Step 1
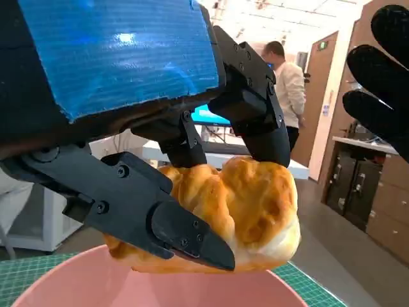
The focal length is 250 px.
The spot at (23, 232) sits 1.25 m from the camera.
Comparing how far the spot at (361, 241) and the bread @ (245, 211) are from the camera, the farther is the spot at (361, 241).
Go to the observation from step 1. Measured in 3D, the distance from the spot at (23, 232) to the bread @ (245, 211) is 1.50 m.
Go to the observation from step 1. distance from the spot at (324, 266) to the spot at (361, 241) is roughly 0.75 m
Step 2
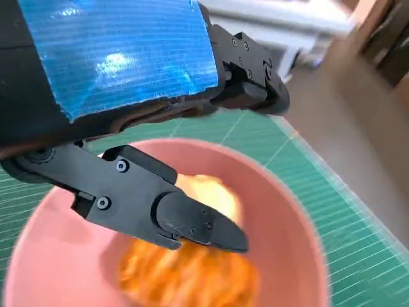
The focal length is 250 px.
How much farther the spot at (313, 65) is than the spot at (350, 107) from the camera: 0.37 m.
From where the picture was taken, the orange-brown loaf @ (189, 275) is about 0.18 m away.
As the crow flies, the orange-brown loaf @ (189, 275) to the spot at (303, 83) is 2.09 m.
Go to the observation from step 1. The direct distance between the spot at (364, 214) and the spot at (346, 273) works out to 0.82 m.
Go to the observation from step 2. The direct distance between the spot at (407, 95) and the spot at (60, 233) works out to 2.37 m.
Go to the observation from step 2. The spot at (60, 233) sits 0.17 m from the camera.
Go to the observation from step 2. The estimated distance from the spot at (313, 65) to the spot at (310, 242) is 2.35 m.
